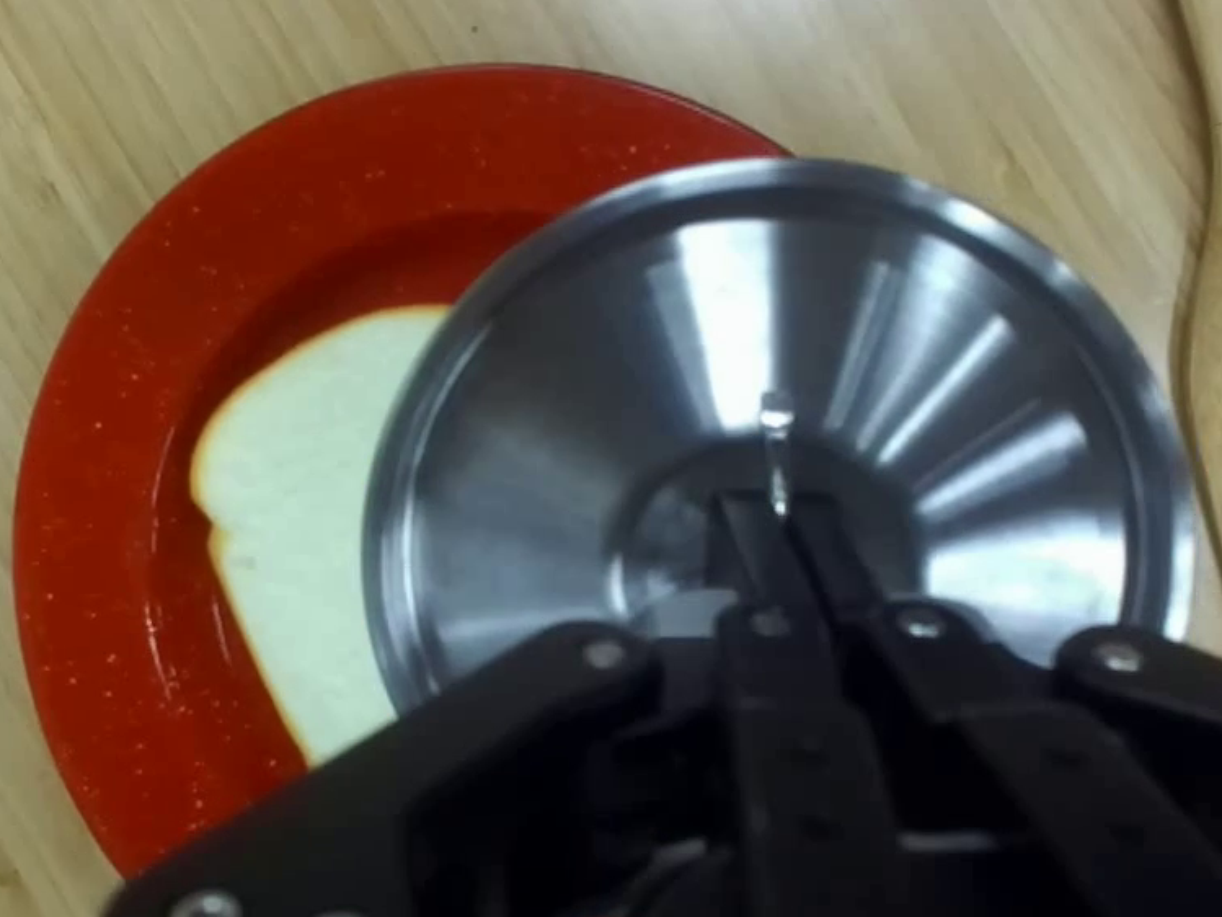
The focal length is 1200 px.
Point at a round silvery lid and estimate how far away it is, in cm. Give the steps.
Pixel: (777, 327)
Endpoints: (377, 451), (1161, 390)
Span in pixels = √((1161 - 377)² + (451 - 390)²) = 786 px
Real span ≈ 11.2 cm
Distance = focal length · real span / span in pixels = 1200 · 11.2 / 786 = 17.1 cm
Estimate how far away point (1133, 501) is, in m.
0.17
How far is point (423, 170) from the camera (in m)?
0.31
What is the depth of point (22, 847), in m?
0.35
